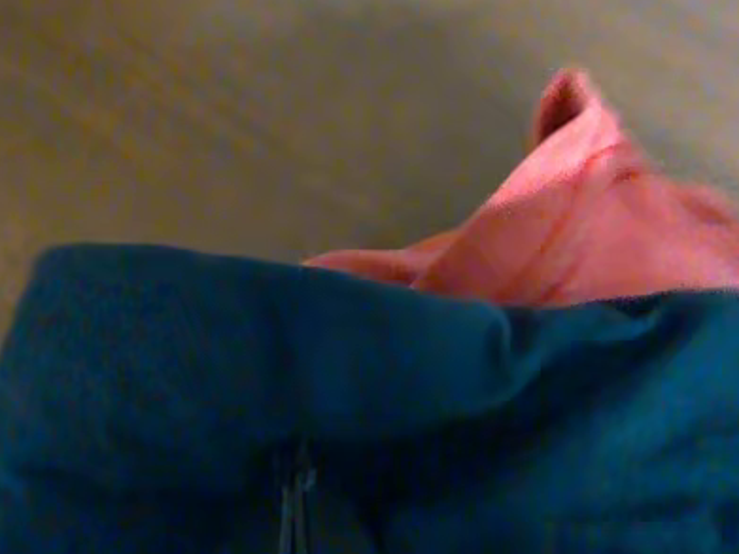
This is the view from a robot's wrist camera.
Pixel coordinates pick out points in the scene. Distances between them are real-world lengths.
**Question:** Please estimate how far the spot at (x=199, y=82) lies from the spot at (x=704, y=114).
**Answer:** It comes to 21.6 centimetres.

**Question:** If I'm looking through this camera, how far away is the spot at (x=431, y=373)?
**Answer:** About 16.9 centimetres.

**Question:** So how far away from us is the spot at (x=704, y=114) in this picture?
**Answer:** The spot at (x=704, y=114) sits about 27.4 centimetres away.

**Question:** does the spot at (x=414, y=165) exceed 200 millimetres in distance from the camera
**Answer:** Yes.

